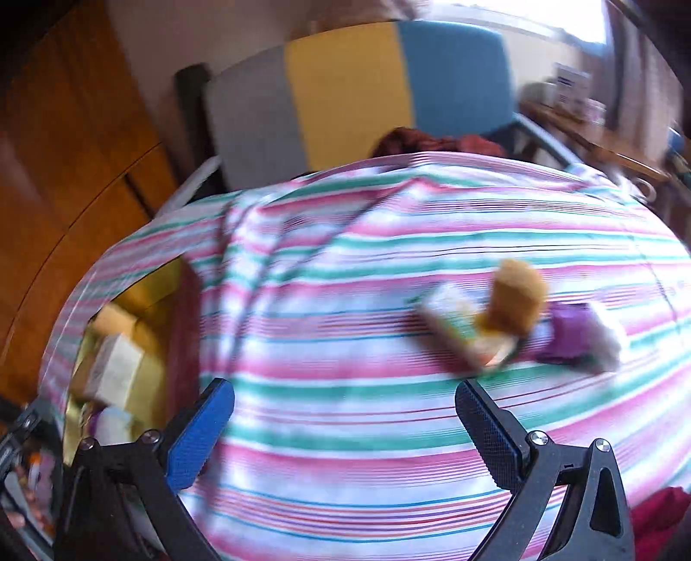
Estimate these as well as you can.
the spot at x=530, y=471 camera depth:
5 centimeters
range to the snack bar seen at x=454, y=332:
21 centimeters
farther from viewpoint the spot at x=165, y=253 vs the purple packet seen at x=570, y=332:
The spot at x=165, y=253
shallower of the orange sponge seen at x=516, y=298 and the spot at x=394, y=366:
The orange sponge seen at x=516, y=298
